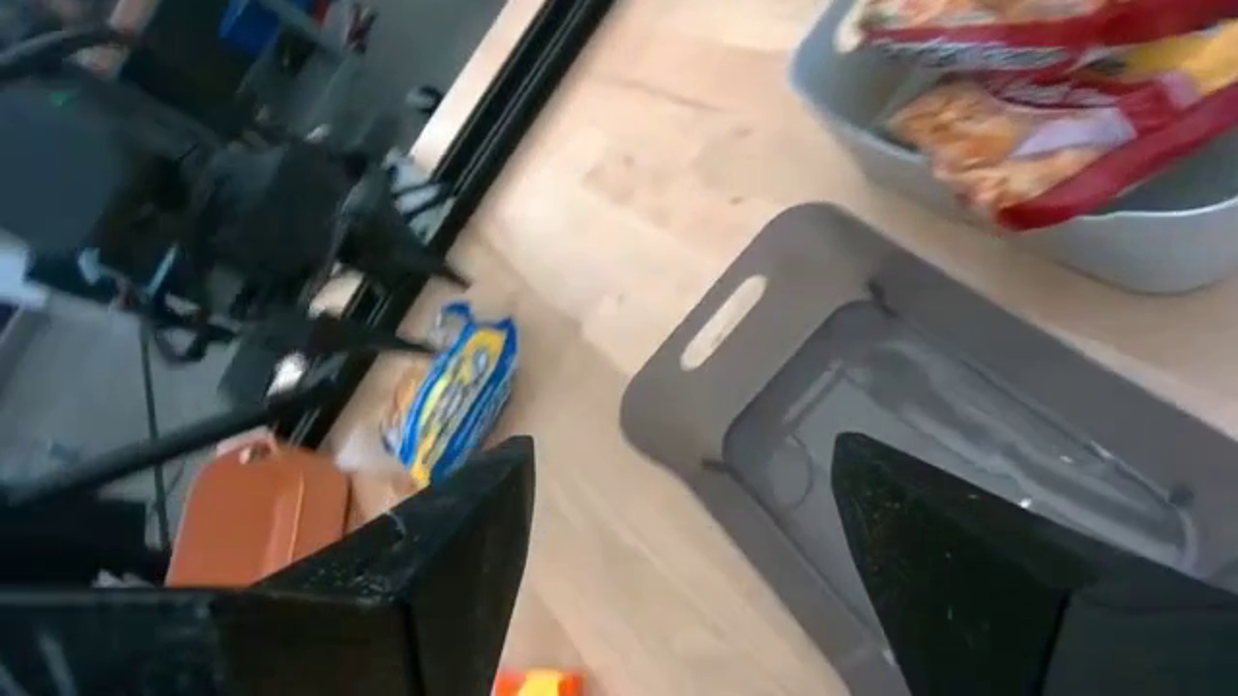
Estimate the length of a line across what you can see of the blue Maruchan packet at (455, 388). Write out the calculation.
Physical span: about 12.4 cm
Endpoints: (410, 472), (492, 323)
Apparent span = sqrt((492 - 410)^2 + (472 - 323)^2) = 170 px
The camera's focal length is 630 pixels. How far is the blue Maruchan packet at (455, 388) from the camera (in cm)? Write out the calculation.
Depth = focal length * physical span / apparent span = 630 * 12.4 / 170 = 46.0 cm
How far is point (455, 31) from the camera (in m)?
2.666
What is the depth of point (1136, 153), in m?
0.215
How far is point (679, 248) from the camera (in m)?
0.416
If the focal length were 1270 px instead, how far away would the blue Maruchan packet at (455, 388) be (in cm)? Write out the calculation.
Depth = focal length * physical span / apparent span = 1270 * 12.4 / 170 = 92.6 cm
